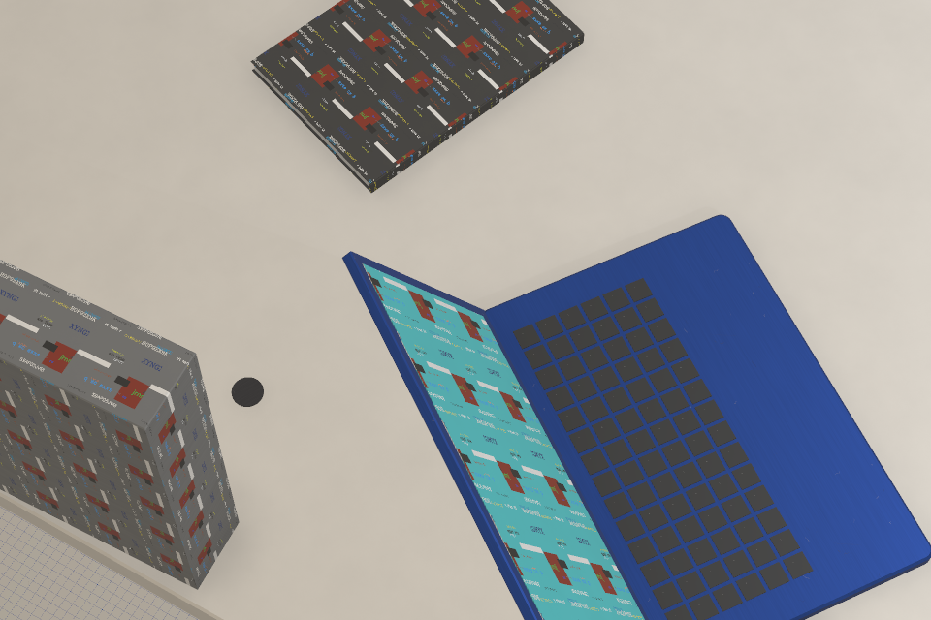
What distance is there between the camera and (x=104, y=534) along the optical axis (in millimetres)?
1429

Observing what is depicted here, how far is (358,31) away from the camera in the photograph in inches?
64.84

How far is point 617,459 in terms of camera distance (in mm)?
1467

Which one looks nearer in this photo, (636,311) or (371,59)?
(636,311)

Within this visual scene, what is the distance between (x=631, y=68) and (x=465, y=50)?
13.8cm

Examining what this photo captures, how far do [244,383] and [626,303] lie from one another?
0.971 feet

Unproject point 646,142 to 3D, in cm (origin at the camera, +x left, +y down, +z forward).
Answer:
(-14.6, -13.5, 161.2)

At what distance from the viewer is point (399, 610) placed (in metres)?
1.425

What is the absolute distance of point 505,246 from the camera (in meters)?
1.566

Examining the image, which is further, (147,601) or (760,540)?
(147,601)

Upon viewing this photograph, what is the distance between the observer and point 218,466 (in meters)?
1.354

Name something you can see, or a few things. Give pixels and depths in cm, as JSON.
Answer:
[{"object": "laptop", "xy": [649, 438], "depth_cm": 147.5}]

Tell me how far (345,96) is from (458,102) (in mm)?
91

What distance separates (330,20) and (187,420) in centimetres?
50.7

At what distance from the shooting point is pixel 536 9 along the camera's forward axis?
1.658 meters

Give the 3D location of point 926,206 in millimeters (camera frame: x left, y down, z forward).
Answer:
(-365, -82, 1585)

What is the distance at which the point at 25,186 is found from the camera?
159.1 centimetres
